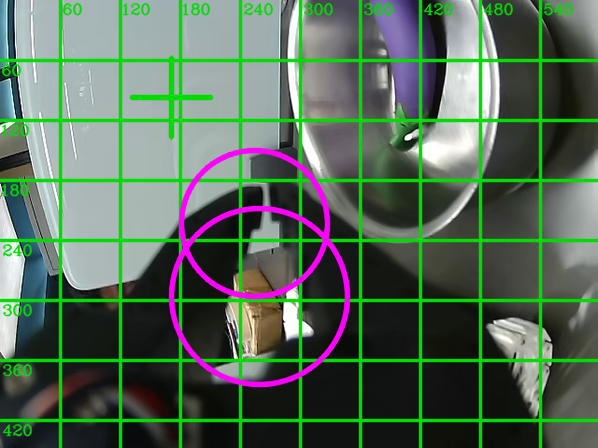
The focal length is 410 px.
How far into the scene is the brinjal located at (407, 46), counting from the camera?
Its depth is about 270 mm.
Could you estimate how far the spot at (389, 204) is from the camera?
Depth: 290 mm.
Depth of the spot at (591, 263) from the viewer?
Looks like 200 mm.
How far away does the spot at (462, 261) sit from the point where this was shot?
323 mm or so.
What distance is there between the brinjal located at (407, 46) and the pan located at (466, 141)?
Roughly 86 mm.
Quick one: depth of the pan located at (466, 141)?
That's 279 mm.
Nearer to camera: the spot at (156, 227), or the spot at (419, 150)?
The spot at (419, 150) is closer.
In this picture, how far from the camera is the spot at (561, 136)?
Its depth is about 208 mm.
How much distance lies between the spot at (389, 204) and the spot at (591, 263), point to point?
About 161 mm, straight-line.
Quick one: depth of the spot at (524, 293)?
Roughly 261 mm.
